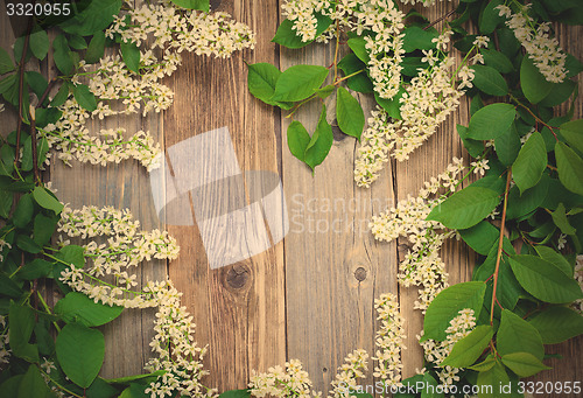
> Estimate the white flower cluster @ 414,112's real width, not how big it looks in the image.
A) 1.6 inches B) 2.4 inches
A) 1.6 inches
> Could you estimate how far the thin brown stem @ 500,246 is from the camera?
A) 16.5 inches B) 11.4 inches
A) 16.5 inches
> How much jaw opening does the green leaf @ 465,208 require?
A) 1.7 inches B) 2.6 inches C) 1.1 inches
C) 1.1 inches
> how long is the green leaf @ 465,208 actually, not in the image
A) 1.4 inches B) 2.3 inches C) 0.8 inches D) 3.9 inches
B) 2.3 inches
